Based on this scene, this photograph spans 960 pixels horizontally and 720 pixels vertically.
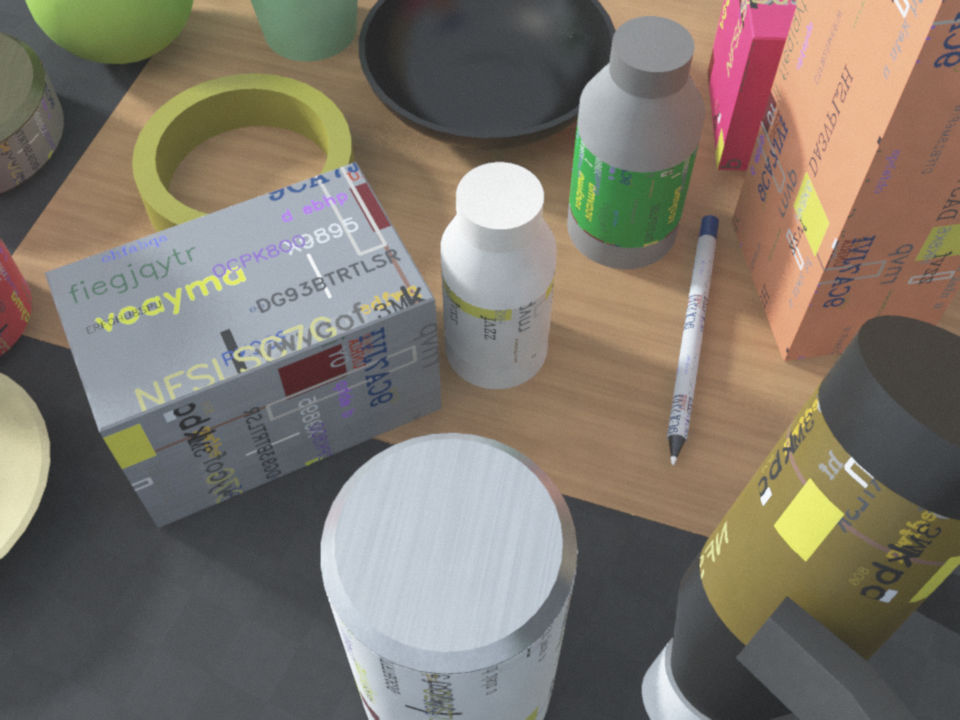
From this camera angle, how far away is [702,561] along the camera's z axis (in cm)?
25.2

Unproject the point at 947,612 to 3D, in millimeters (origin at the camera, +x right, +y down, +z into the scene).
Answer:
(110, 60, 258)

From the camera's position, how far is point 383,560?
27.5 cm

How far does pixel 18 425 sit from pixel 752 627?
0.300 meters

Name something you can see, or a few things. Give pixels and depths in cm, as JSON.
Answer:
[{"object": "bowl", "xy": [484, 66], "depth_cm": 53.8}, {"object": "box", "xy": [251, 341], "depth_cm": 36.4}]

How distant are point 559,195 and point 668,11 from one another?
0.139 m

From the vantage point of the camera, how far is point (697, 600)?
0.817 ft

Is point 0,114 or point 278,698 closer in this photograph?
point 278,698

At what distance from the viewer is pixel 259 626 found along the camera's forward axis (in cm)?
39.1

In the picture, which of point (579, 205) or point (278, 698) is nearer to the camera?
point (278, 698)

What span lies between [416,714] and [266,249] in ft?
0.559

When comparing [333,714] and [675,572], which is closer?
[333,714]

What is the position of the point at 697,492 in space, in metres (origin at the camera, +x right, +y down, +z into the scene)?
(0.083, 0.051, 0.419)

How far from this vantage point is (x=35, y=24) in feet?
1.840

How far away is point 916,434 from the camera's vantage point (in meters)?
0.200

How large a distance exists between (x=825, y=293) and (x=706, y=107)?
154 mm

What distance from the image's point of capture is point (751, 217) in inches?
18.24

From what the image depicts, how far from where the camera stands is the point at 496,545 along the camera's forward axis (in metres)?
0.277
